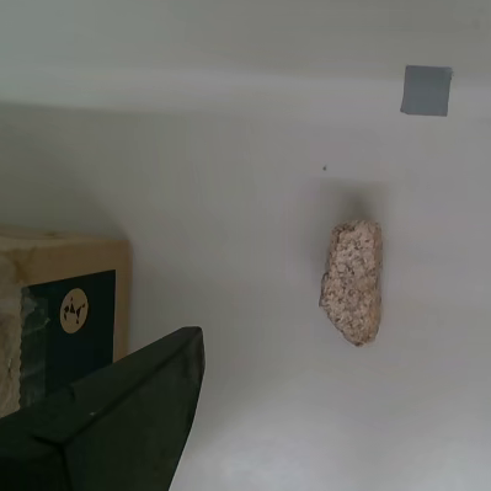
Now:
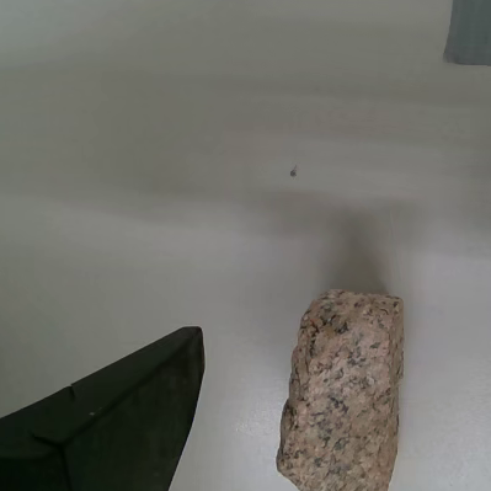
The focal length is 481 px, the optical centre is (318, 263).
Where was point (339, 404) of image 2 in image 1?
[350, 269]
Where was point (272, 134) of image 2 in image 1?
[313, 148]
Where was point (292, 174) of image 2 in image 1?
[324, 168]
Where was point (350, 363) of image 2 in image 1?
[355, 248]
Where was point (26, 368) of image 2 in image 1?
[167, 280]
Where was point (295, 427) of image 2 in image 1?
[330, 278]
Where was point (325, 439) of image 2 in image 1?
[343, 288]
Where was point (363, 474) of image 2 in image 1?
[362, 317]
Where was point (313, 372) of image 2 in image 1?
[338, 250]
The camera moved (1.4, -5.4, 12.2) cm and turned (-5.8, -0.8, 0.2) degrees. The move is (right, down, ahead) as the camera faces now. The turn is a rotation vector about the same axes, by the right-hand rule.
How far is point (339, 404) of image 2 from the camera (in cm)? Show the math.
Match in image 1: (350, 269)
Lens distortion: small
Corrected for the turn = (350, 269) rotated by (5.8, 0.8, -0.2) degrees = (357, 220)
Parallax in y = 220 - 404 = -184 px
Pixels from centre = 220 - 263 = -43 px
Depth = (focal length * move down - pixels from centre * move ahead) / parallax = (481 * (-5.4) - (-43) * 12.2) / (-184) = (-2597.4 - (-524.6)) / (-184) = -2072.8 / (-184) = 11.3 cm
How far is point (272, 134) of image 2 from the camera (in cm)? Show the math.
Match in image 1: (313, 148)
Lens distortion: small
Corrected for the turn = (313, 148) rotated by (5.8, 0.8, -0.2) degrees = (319, 95)
Parallax in x = 319 - 272 = 47 px
Pixels from centre = 319 - 318 = 1 px
Depth = (focal length * move right - pixels from centre * move ahead) / parallax = (481 * 1.4 - 1 * 12.2) / 47 = (673.4 - 12.2) / 47 = 661.2 / 47 = 14.1 cm
